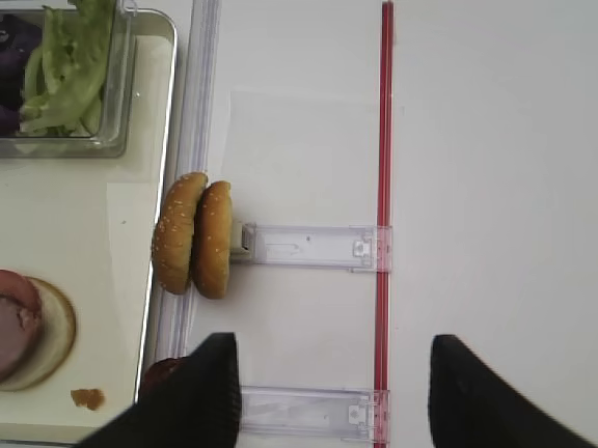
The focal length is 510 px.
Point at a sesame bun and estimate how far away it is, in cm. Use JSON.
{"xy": [173, 230], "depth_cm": 33.8}
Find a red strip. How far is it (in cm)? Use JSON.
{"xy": [381, 355], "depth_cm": 40.4}
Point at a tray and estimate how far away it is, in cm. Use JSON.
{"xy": [90, 251], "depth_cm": 42.8}
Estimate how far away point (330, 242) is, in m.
0.426
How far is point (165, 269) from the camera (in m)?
0.347
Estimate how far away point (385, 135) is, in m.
0.445
